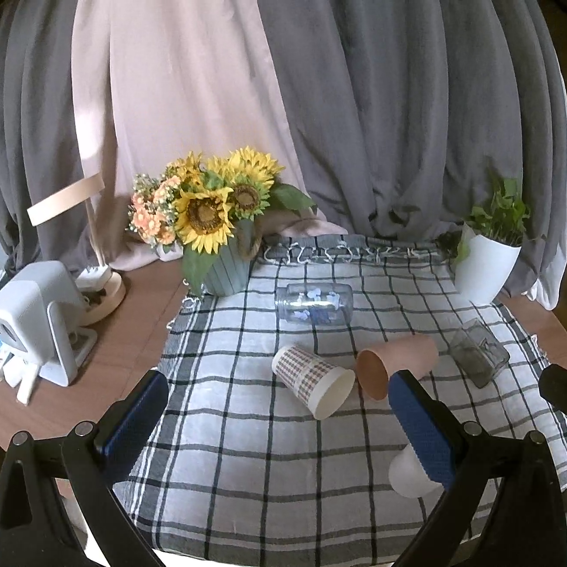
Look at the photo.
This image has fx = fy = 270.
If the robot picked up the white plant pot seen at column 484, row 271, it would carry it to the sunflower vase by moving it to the left in the frame.
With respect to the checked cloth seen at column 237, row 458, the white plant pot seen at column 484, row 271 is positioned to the right in the frame.
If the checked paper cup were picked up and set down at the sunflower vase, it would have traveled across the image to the left.
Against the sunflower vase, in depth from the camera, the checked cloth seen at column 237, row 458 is closer.
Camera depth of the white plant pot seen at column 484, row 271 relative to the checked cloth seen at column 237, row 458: farther.
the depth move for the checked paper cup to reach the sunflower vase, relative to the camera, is farther
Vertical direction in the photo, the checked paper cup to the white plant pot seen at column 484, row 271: up.
